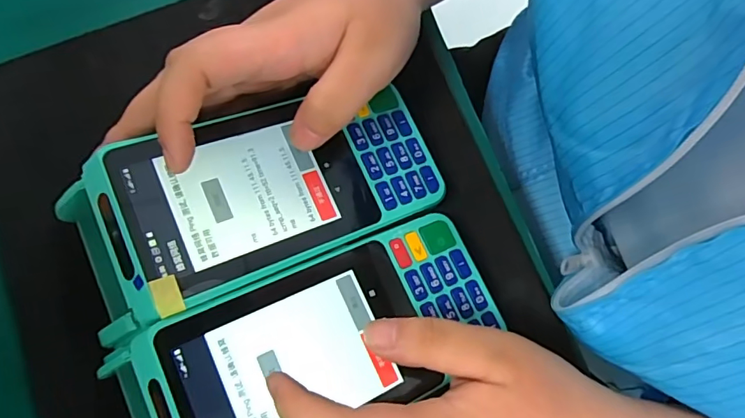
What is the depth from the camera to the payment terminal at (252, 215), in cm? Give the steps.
Edges: (87, 257), (409, 112)
Physical span parallel to the image plane: about 16.4 cm
Span in the image = sqrt((409 - 87)^2 + (257 - 112)^2) = 353 px
Focal length: about 490 px
Distance from the camera = focal length * physical span / span in the image = 490 * 16.4 / 353 = 22.8 cm
